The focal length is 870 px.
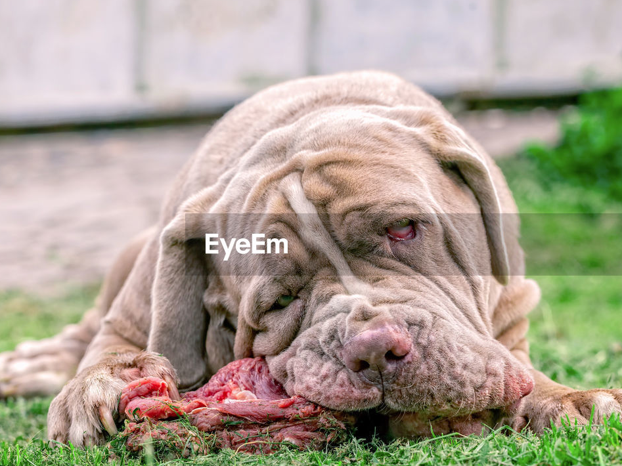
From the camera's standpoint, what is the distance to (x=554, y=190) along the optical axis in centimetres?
1144

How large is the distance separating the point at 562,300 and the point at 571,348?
283cm

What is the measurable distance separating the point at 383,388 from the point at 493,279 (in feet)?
3.48

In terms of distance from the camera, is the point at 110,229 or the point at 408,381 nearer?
the point at 408,381

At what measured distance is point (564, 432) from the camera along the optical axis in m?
2.55

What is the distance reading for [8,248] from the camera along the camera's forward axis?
1008 cm

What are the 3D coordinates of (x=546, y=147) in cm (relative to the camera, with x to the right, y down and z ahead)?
(330, -120, 1219)

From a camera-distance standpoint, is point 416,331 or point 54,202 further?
point 54,202

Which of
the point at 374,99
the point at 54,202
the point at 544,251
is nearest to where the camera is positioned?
the point at 374,99

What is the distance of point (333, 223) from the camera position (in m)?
3.14

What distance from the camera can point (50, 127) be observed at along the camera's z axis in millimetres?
13720

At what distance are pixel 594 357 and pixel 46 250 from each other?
7.02 metres

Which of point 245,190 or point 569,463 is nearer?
point 569,463

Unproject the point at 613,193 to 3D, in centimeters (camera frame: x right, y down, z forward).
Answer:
(398, -51, 1140)

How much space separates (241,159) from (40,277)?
603 cm

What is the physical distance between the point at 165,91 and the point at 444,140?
10404 millimetres

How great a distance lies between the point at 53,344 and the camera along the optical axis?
4907 millimetres

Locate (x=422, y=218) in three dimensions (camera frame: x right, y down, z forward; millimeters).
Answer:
(409, -52, 3179)

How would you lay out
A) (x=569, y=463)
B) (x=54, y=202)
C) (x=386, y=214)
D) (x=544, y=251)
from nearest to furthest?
1. (x=569, y=463)
2. (x=386, y=214)
3. (x=544, y=251)
4. (x=54, y=202)

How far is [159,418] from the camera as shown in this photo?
278cm

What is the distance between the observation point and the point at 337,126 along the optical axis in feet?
11.5

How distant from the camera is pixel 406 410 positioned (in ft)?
8.78

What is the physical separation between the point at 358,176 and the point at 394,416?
914 millimetres
